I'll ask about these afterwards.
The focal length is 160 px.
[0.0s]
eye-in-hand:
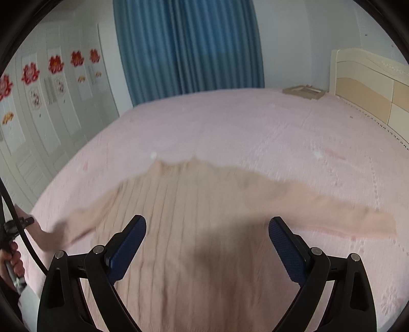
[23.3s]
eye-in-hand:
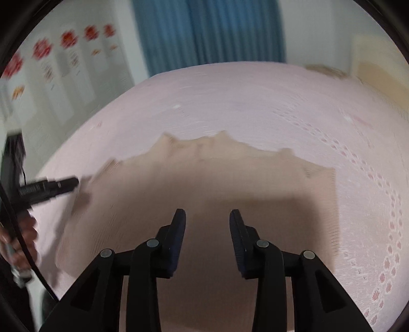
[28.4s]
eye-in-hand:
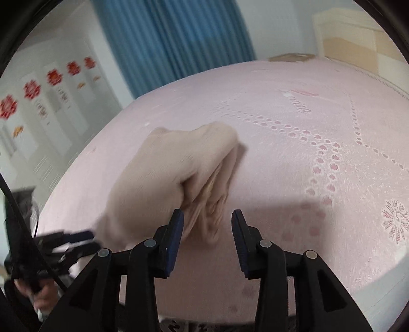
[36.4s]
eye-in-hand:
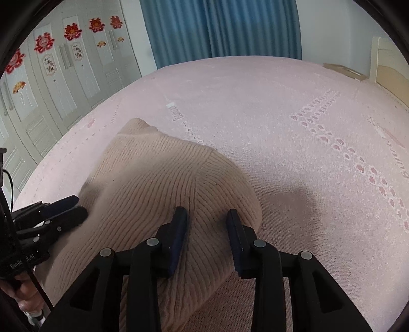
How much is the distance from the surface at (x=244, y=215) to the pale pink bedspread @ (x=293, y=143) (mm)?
Roughly 147 mm.
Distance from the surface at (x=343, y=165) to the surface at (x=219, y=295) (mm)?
Roughly 222 mm.
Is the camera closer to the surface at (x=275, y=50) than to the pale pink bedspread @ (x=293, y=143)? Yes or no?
No.
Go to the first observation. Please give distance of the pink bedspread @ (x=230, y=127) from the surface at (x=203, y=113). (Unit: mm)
Roughly 273 mm.
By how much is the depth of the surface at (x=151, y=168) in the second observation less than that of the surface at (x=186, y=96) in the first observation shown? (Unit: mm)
1102 mm.
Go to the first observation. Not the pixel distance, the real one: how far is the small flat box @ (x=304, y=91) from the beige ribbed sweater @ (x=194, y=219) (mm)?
Roughly 1452 mm.
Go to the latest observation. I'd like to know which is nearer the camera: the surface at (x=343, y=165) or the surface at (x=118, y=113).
The surface at (x=343, y=165).
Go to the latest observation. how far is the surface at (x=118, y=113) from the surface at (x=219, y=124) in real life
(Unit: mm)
Roughly 388 mm.
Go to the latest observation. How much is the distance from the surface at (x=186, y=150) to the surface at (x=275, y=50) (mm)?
Roughly 1871 mm.
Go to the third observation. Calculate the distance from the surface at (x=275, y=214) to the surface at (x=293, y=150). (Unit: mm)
Roughly 132 mm.
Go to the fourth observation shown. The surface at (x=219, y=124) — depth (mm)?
Roughly 262 mm.
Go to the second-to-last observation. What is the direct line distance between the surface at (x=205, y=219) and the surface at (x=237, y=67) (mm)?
Roughly 1260 mm.
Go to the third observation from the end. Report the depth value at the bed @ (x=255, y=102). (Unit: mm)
Roughly 405 mm.
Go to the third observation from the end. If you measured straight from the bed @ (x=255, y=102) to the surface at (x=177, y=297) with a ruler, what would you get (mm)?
Roughly 464 mm.
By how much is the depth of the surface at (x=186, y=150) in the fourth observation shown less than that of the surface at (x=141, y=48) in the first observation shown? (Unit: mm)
1372 mm.
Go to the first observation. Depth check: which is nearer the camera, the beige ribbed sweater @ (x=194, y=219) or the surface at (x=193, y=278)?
The surface at (x=193, y=278).
